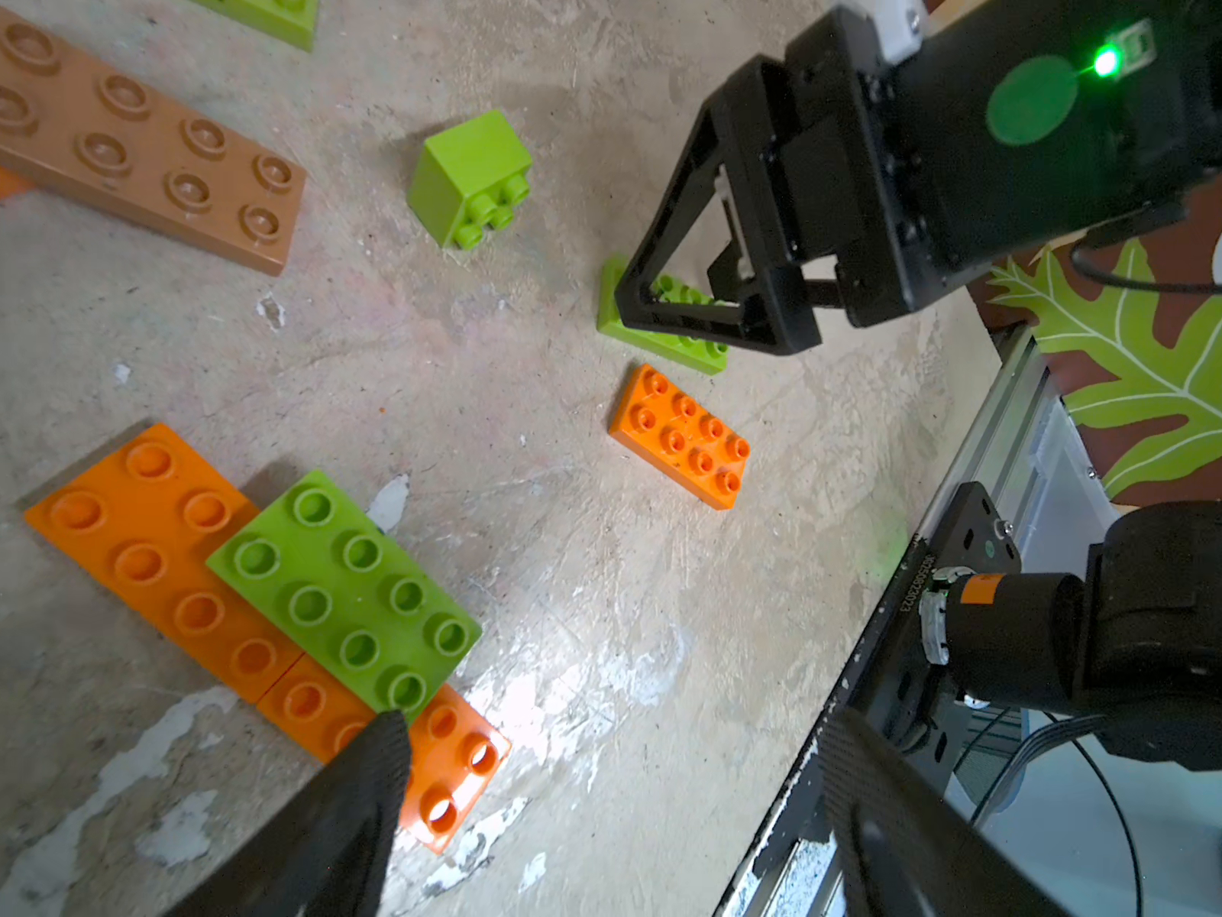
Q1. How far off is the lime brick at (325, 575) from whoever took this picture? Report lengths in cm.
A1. Roughly 13.3 centimetres from the viewpoint.

